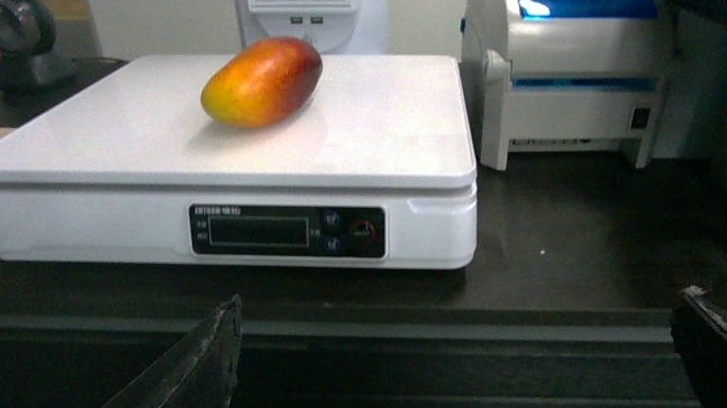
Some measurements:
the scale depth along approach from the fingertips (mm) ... 234
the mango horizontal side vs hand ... left
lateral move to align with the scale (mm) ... left 232
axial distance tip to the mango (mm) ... 297
